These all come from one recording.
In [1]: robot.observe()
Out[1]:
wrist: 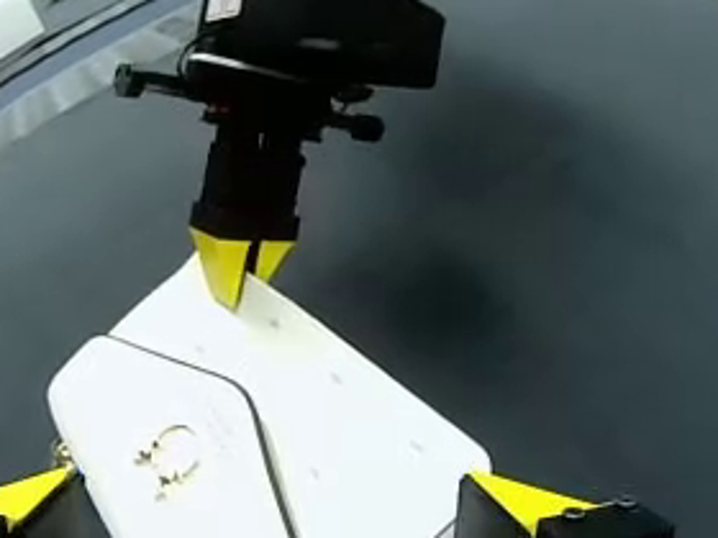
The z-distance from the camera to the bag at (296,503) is 19.2 centimeters.
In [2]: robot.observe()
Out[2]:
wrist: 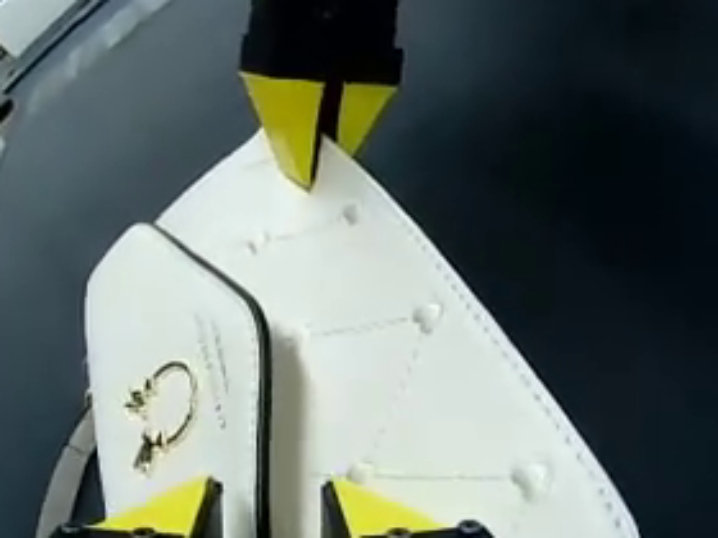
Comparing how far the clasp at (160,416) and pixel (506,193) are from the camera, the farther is pixel (506,193).
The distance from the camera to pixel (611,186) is 19.8 centimeters.
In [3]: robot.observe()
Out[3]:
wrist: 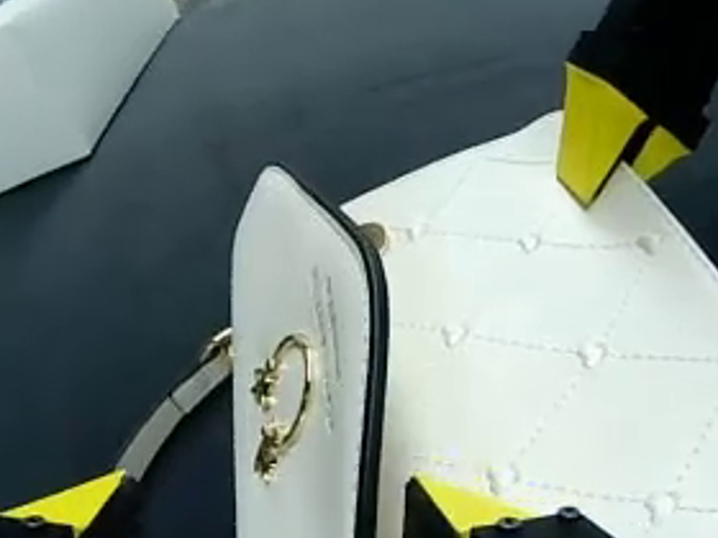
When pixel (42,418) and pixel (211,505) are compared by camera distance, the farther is pixel (42,418).
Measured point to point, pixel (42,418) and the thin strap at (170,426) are 8.5 centimeters apart.
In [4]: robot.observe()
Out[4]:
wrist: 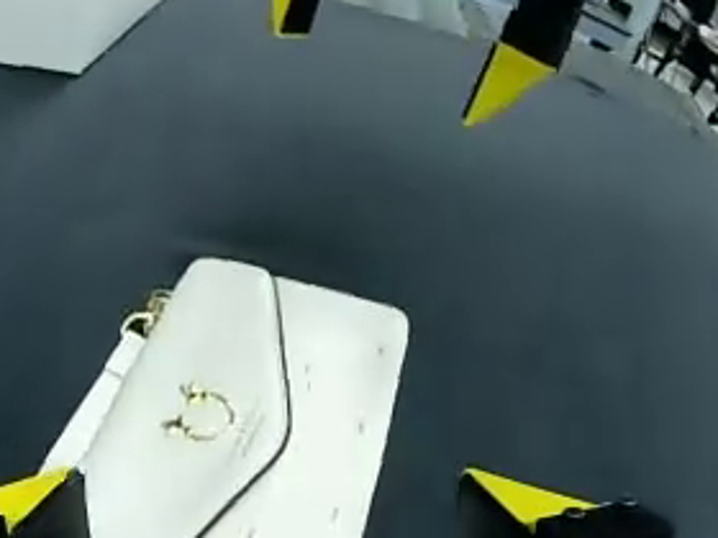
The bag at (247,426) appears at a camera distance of 24.3 centimeters.
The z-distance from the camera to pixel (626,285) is 49.1 centimeters.
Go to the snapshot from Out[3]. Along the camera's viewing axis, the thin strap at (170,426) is 21.7 centimeters out.
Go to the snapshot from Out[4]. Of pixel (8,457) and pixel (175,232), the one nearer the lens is pixel (8,457).
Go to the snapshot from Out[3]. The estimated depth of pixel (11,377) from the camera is 26.6 centimeters.
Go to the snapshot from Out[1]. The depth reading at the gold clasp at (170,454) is 21.7 centimeters.
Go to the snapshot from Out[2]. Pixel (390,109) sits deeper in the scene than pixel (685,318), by 12.7 centimeters.
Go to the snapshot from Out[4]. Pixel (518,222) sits 50.1 centimeters from the camera.
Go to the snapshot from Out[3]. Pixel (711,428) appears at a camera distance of 11.0 centimeters.
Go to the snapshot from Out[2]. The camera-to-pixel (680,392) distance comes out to 14.5 centimeters.
